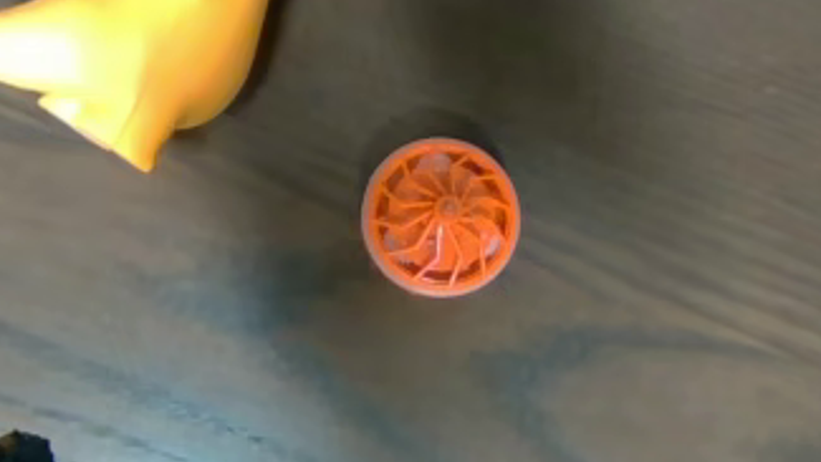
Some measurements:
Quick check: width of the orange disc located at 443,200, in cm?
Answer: I'd say 5.1 cm.
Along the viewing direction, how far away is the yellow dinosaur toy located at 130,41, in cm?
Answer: Depth: 22.5 cm.
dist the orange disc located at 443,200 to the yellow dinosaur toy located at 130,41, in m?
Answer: They're about 0.103 m apart.
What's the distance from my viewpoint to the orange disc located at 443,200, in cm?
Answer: 26.1 cm from the camera.
